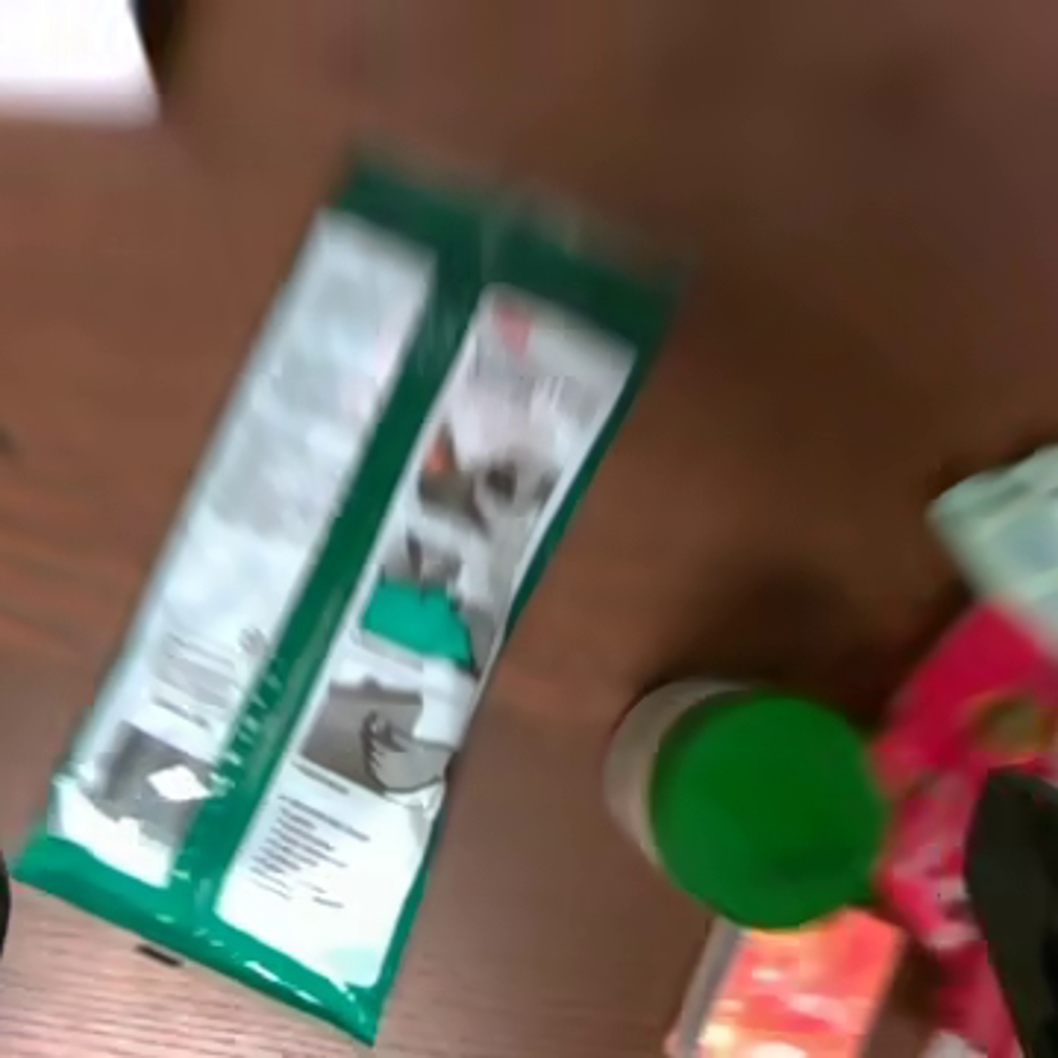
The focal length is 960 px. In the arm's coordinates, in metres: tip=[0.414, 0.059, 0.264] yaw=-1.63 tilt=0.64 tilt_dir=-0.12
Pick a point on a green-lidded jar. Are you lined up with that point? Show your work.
Green-lidded jar: at (747, 806)
Going straight down, the gripper lands at: (434, 770)
Offset right in the picture ≈ 0.088 m
Offset up in the picture ≈ -0.008 m
Picture right, in the arm's axes = (cos(yaw), sin(yaw)) = (cos(-1.63), sin(-1.63)) = (-0.059, -0.998)
Picture up, in the arm's axes = (-sin(yaw), cos(yaw)) = (0.998, -0.059)
Move = offset right * picture right + offset up * picture up = 0.088 * (-0.059, -0.998) + (-0.008) * (0.998, -0.059) = (-0.013, -0.087) m
Target = tip + move = (0.414, 0.059) + (-0.013, -0.087) = (0.401, -0.028) m
Length of the move = sqrt((-0.013)^2 + (-0.087)^2) = 0.088 m
Lined up (within 0.02 m)? 0.088 >= 0.02, so no
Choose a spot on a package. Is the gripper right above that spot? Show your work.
Package: at (459, 336)
Going straight down, the gripper lands at: (434, 770)
Offset right in the picture ≈ 0.008 m
Offset up in the picture ≈ 0.158 m
Picture right, in the arm's axes = (cos(yaw), sin(yaw)) = (cos(-1.63), sin(-1.63)) = (-0.059, -0.998)
Picture up, in the arm's axes = (-sin(yaw), cos(yaw)) = (0.998, -0.059)
Move = offset right * picture right + offset up * picture up = 0.008 * (-0.059, -0.998) + 0.158 * (0.998, -0.059) = (0.157, -0.017) m
Target = tip + move = (0.414, 0.059) + (0.157, -0.017) = (0.571, 0.042) m
Length of the move = sqrt(0.157^2 + (-0.017)^2) = 0.158 m
Lined up (within 0.02 m)? 0.158 >= 0.02, so no
